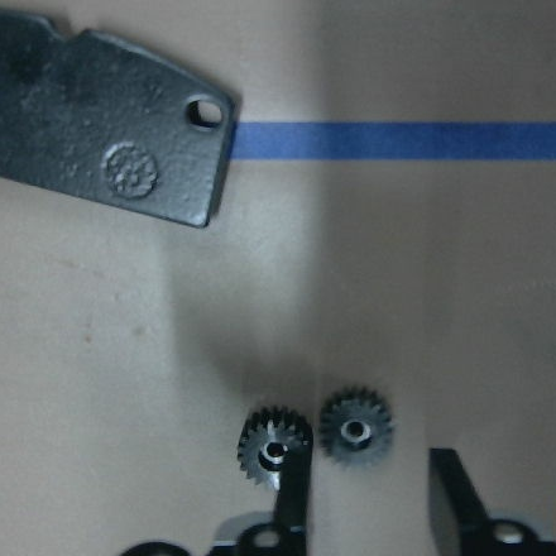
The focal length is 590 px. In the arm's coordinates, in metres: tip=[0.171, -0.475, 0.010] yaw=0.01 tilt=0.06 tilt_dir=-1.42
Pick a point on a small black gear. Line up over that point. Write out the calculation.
Small black gear: at (355, 417)
Spot straight below the gripper: (365, 457)
Offset right in the image ~ -0.003 m
Offset up in the image ~ 0.014 m
Image right, in the arm's axes = (cos(yaw), sin(yaw)) = (cos(0.01), sin(0.01)) = (1.000, 0.010)
Image up, in the arm's axes = (-sin(yaw), cos(yaw)) = (-0.010, 1.000)
Move = offset right * image right + offset up * image up = -0.003 * (1.000, 0.010) + 0.014 * (-0.010, 1.000) = (-0.003, 0.014) m
Target = tip + move = (0.171, -0.475) + (-0.003, 0.014) = (0.168, -0.461) m
Length of the move = sqrt((-0.003)**2 + 0.014**2) = 0.014 m
Lined up before moving (within 0.02 m)? 0.014 < 0.02, so yes
